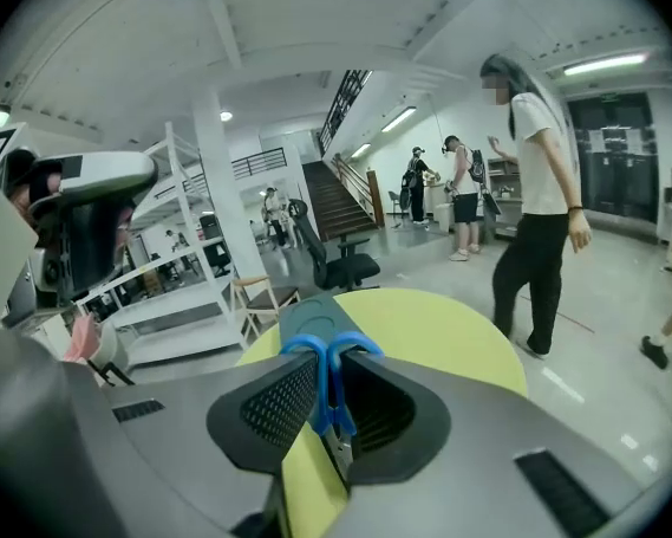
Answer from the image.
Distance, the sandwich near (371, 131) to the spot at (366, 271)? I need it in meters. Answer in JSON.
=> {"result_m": null}
Which is closer to the camera if you compare the table near (444, 332) and the spot at (438, 234)? Answer in JSON.
=> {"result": "table near (444, 332)"}
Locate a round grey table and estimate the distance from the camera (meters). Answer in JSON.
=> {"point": null, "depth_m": null}
